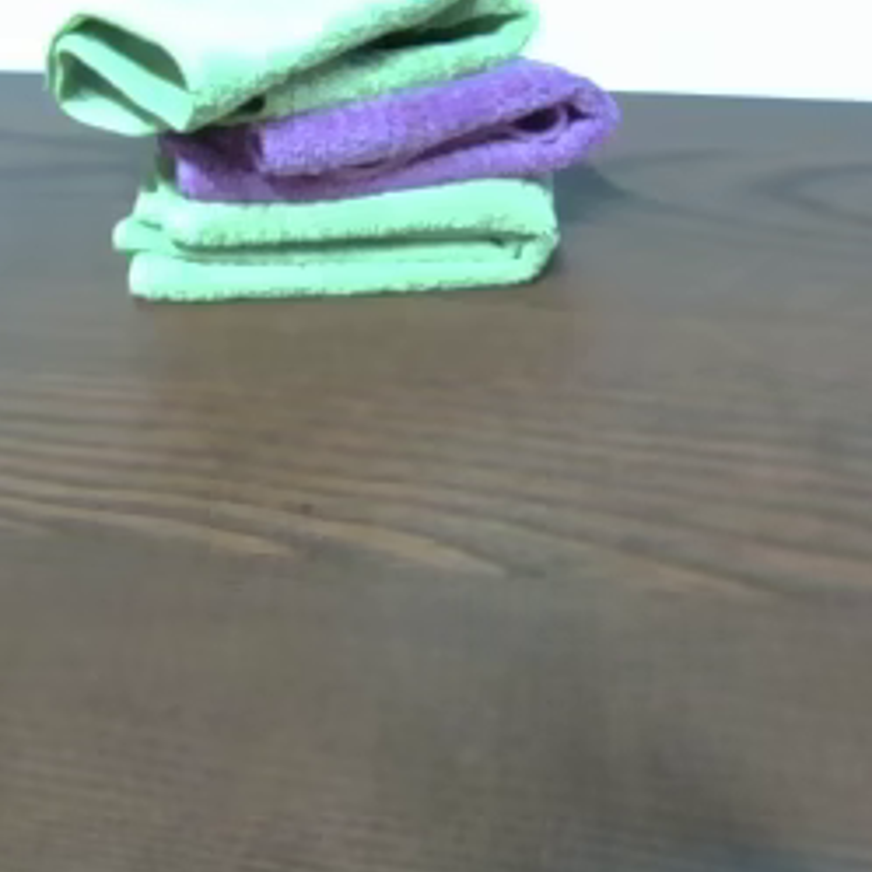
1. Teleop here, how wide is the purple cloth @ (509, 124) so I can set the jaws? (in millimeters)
Probably around 33 millimeters.
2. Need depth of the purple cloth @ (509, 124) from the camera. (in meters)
0.42 meters.
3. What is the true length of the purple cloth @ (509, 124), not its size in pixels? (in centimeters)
Maybe 16 centimeters.
